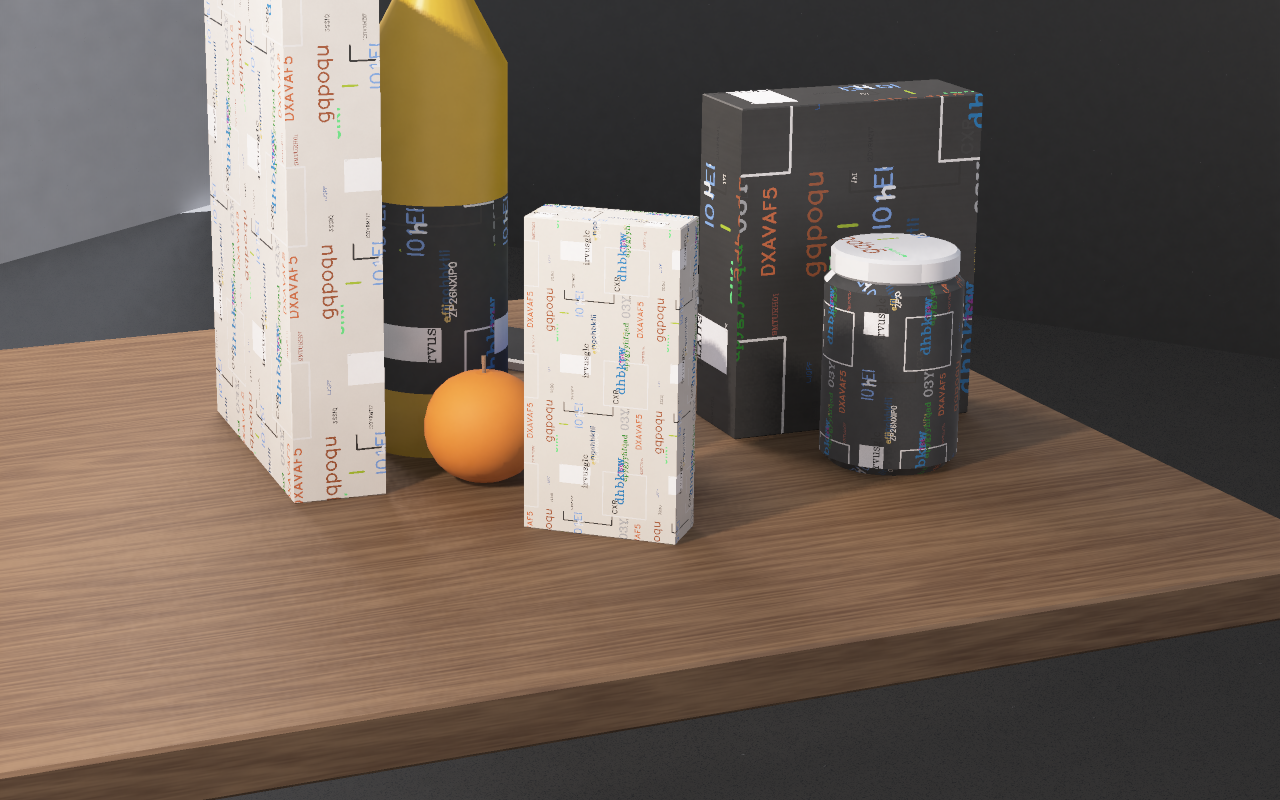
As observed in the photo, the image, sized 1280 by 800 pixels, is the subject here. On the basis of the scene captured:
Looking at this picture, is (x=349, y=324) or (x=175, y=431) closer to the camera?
(x=349, y=324)

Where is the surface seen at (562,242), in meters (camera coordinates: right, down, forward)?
(-0.042, -0.085, 1.449)

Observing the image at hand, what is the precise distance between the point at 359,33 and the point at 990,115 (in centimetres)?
392.3

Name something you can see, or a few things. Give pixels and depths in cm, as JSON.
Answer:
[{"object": "jar", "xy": [891, 354], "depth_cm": 157.5}]

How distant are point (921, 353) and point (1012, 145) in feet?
12.397

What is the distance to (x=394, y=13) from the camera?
5.167ft

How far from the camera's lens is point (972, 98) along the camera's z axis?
1.669 metres

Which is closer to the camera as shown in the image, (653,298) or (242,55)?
(653,298)

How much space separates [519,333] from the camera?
187.3 cm

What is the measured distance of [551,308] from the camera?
1.462m

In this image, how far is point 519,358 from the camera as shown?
1.811 meters

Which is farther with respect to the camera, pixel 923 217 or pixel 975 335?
pixel 975 335

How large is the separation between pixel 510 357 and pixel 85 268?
4034 millimetres

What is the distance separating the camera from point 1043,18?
5.187m

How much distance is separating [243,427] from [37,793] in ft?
1.588

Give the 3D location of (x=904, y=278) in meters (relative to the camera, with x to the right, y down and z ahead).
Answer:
(0.154, -0.071, 1.565)

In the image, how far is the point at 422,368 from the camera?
5.275 feet

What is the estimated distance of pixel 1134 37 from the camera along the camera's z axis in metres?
5.105
